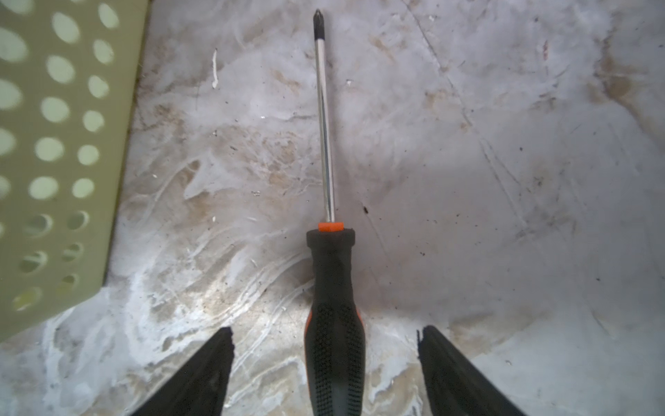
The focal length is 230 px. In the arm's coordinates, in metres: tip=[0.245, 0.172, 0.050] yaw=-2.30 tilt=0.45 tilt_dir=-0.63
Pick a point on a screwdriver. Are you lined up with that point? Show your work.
Screwdriver: at (333, 327)
Where the gripper would land: (330, 325)
Gap right in the picture ≈ 0.001 m
Gap up in the picture ≈ 0.000 m
Picture right, in the arm's axes = (cos(yaw), sin(yaw)) = (cos(-2.30), sin(-2.30)) = (-0.666, -0.746)
Picture up, in the arm's axes = (-sin(yaw), cos(yaw)) = (0.746, -0.666)
Move = gap right · picture right + gap up · picture up = 0.001 · (-0.666, -0.746) + 0.000 · (0.746, -0.666) = (-0.001, -0.001) m
Goal = tip + move = (0.245, 0.172) + (-0.001, -0.001) = (0.244, 0.171) m
Distance to move = √((-0.001)² + (-0.001)²) = 0.001 m
Lined up (within 0.02 m)? 0.001 < 0.02, so yes
